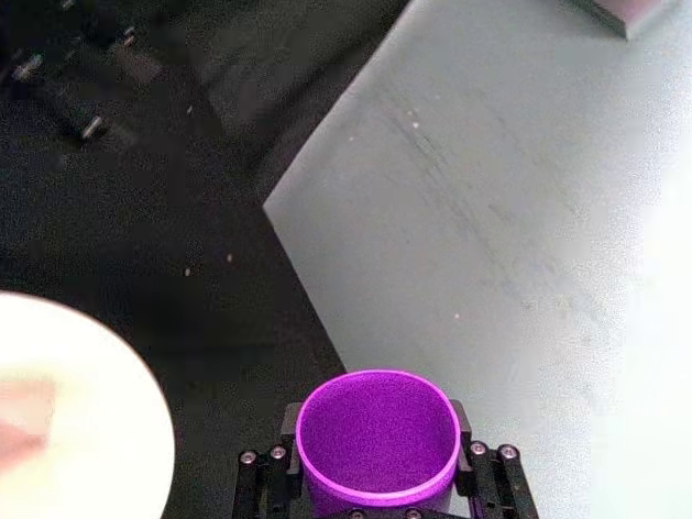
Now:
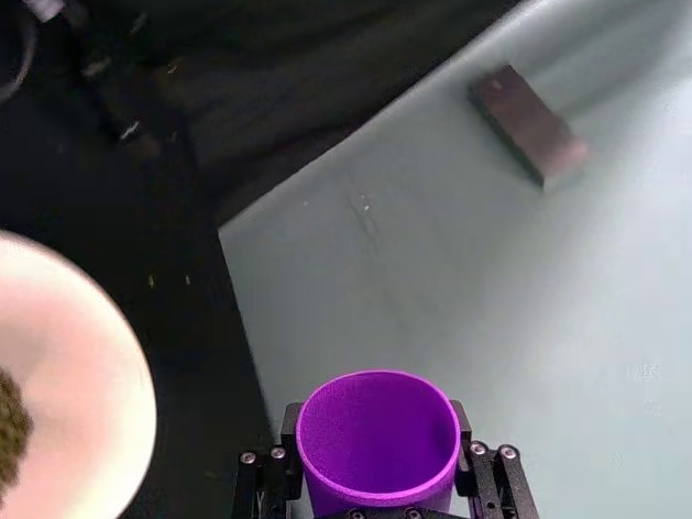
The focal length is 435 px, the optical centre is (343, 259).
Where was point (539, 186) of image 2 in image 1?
[620, 38]
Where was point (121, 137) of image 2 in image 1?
[88, 137]
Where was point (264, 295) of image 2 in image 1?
[332, 243]
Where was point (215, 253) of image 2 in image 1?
[256, 220]
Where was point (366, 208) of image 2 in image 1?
[416, 125]
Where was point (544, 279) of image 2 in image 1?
[645, 156]
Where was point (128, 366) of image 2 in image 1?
[135, 389]
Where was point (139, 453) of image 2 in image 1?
[153, 485]
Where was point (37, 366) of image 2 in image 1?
[53, 404]
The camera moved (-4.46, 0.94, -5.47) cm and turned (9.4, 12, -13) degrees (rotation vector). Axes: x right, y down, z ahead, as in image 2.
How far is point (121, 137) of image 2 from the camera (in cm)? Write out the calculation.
Match in image 1: (88, 137)
Lens distortion: small
Corrected for the turn = (88, 137) rotated by (-9.4, -12, 13) degrees = (-4, 128)
Shift in x = -4 - 121 = -125 px
Pixels from centre = -4 - 343 = -347 px
Depth = (focal length * move right - pixels from centre * move ahead) / shift = (435 * (-4.46) - (-347) * (-5.47)) / (-125) = (-1940.1 - 1898.09) / (-125) = -3838.19 / (-125) = 30.7 cm
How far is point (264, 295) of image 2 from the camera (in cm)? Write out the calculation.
Match in image 1: (332, 243)
Lens distortion: small
Corrected for the turn = (332, 243) rotated by (-9.4, -12, 13) degrees = (235, 302)
Shift in x = 235 - 264 = -29 px
Pixels from centre = 235 - 343 = -108 px
Depth = (focal length * move right - pixels from centre * move ahead) / shift = (435 * (-4.46) - (-108) * (-5.47)) / (-29) = (-1940.1 - 590.76) / (-29) = -2530.86 / (-29) = 87.3 cm
